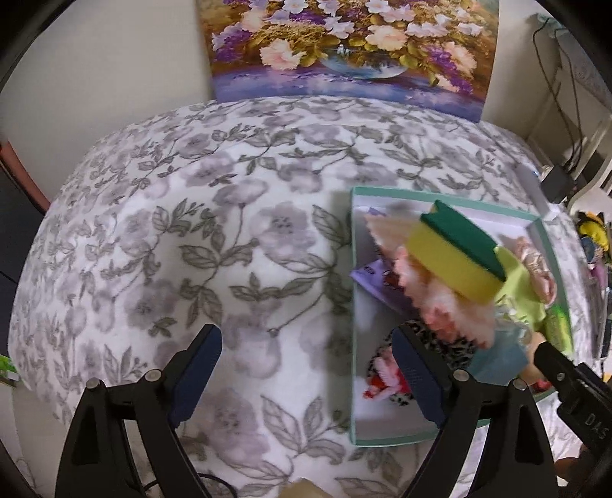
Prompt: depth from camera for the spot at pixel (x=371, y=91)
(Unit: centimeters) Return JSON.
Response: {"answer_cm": 36.4}

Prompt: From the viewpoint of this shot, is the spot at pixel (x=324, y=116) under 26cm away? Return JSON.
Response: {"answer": false}

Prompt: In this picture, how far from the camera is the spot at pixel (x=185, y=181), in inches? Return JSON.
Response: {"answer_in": 11.3}

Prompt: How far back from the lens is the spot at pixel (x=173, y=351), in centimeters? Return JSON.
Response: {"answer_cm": 18.9}

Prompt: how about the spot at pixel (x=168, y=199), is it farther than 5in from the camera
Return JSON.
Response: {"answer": true}

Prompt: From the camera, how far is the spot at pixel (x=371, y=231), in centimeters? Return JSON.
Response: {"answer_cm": 18.5}

